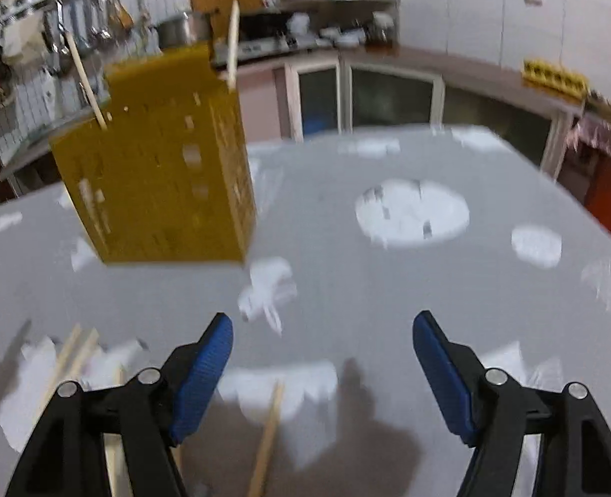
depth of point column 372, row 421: 146 millimetres.
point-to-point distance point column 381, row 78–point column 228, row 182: 1281 millimetres.
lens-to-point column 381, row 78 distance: 1202 millimetres.
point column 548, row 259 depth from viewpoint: 212 millimetres.
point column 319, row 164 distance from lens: 346 millimetres.
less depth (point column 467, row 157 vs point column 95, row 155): Point column 95, row 155.
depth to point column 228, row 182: 211 millimetres.
